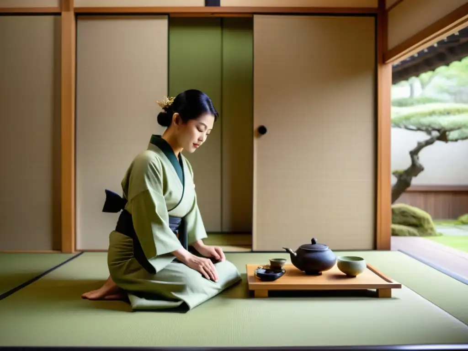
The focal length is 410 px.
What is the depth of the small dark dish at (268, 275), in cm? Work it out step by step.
Endpoints: (254, 271), (284, 273)
Actual size ≈ 16.6 cm
Size in the image = sqrt((284 - 254)^2 + (273 - 271)^2) = 30 px
Depth = focal length * actual size / size in the image = 410 * 16.6 / 30 = 226.9 cm
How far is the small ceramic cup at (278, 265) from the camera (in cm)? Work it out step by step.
Endpoints: (269, 261), (286, 261)
Actual size ≈ 9.9 cm
Size in the image = 286 - 269 = 17 px
Depth = focal length * actual size / size in the image = 410 * 9.9 / 17 = 238.8 cm
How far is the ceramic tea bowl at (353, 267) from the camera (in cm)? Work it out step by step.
Endpoints: (337, 266), (366, 266)
Actual size ≈ 16.5 cm
Size in the image = 366 - 337 = 29 px
Depth = focal length * actual size / size in the image = 410 * 16.5 / 29 = 233.3 cm
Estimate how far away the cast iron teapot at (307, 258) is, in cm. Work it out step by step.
Endpoints: (292, 263), (331, 250)
Actual size ≈ 23.8 cm
Size in the image = sqrt((331 - 292)^2 + (263 - 250)^2) = 41 px
Depth = focal length * actual size / size in the image = 410 * 23.8 / 41 = 238.0 cm
